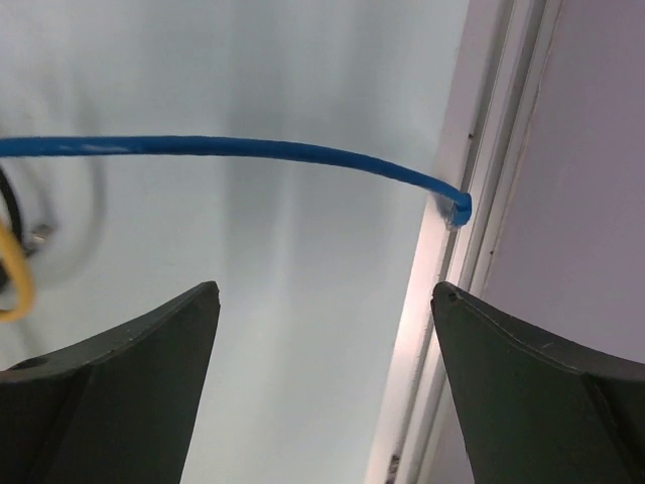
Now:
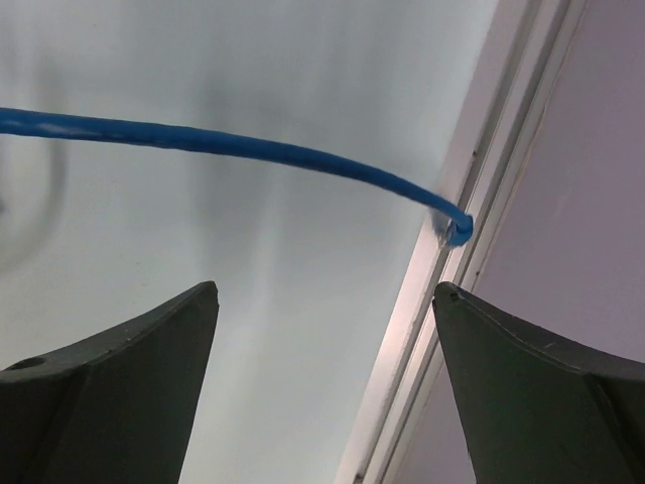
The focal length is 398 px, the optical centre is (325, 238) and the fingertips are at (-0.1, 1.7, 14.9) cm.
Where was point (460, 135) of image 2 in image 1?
[452, 119]
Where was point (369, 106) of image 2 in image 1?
[362, 103]
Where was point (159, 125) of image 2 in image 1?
[176, 137]
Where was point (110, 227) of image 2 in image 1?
[147, 232]
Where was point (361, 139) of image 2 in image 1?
[357, 134]
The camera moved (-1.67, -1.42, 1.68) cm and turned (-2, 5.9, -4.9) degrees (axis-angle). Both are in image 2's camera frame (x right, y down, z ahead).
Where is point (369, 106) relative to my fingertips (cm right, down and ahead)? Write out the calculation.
In image 1: (362, 103)
Lens distortion: small
Without the rotation = (362, 103) rotated by (2, -5.9, 4.9) degrees = (333, 90)
Parallax in x = 333 - 369 = -36 px
Pixels from centre = 333 - 325 = 8 px
Depth = (focal length * move right - pixels from centre * move ahead) / parallax = (398 * (-1.67) - 8 * 1.68) / (-36) = (-664.66 - 13.44) / (-36) = -678.1 / (-36) = 18.8 cm
Right of the camera = (x - centre x) * depth / focal length = (369 - 325) * 18.8 / 398 = 2.1 cm
Down from the camera = (y - centre y) * depth / focal length = (106 - 238) * 18.8 / 398 = -6.2 cm
From the fingertips = (right, down, depth) - fingertips = (2.1, -6.2, 18.8) - (-0.1, 1.7, 14.9) = (2.2, -7.9, 3.9) cm
Between the fingers? no
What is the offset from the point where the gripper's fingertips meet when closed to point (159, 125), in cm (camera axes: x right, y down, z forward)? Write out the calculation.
In image 1: (176, 137)
Lens distortion: small
Without the rotation = (176, 137) rotated by (2, -5.9, 4.9) degrees = (136, 102)
Parallax in x = 136 - 159 = -23 px
Pixels from centre = 136 - 325 = -189 px
Depth = (focal length * move right - pixels from centre * move ahead) / parallax = (398 * (-1.67) - (-189) * 1.68) / (-23) = (-664.66 - (-317.52)) / (-23) = -347.14 / (-23) = 15.1 cm
Right of the camera = (x - centre x) * depth / focal length = (159 - 325) * 15.1 / 398 = -6.3 cm
Down from the camera = (y - centre y) * depth / focal length = (125 - 238) * 15.1 / 398 = -4.3 cm
From the fingertips = (right, down, depth) - fingertips = (-6.3, -4.3, 15.1) - (-0.1, 1.7, 14.9) = (-6.2, -6.0, 0.2) cm
Between the fingers? no
